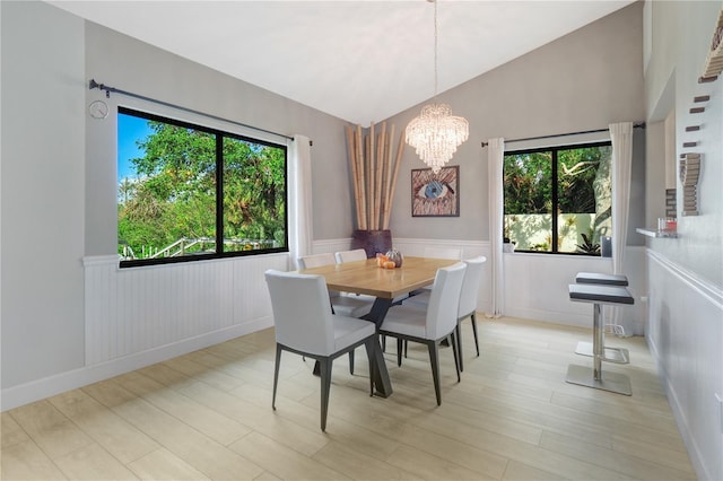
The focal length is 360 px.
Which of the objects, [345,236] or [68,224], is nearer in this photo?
[68,224]

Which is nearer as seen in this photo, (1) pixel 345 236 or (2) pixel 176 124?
(2) pixel 176 124

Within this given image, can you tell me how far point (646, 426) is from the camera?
207cm

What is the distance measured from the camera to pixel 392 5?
10.3 ft

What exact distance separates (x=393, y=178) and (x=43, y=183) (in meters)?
3.75

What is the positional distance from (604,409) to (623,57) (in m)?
3.52

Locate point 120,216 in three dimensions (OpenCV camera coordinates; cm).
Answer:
(-194, -20, 292)

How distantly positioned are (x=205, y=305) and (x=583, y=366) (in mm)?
3328

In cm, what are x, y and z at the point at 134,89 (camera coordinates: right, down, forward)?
(-181, -120, 289)

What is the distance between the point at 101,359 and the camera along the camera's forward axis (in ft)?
8.95

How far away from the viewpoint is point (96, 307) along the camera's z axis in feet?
8.88

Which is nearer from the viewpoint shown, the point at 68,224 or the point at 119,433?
the point at 119,433

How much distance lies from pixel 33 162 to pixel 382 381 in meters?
2.72

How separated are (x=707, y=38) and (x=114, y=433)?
3.45 metres

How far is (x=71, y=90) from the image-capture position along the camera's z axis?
2.57 m

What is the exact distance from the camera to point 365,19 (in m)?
3.26

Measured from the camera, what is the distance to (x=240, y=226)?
151 inches

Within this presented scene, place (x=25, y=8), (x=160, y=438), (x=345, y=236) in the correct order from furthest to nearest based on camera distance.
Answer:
1. (x=345, y=236)
2. (x=25, y=8)
3. (x=160, y=438)

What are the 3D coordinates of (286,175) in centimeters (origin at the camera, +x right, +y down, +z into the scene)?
(-89, -77, 432)

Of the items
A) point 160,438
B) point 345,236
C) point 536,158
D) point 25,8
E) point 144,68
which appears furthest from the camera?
point 345,236

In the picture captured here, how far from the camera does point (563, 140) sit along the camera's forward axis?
4090 mm

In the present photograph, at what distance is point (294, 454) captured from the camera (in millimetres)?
1840

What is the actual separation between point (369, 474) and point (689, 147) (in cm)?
228
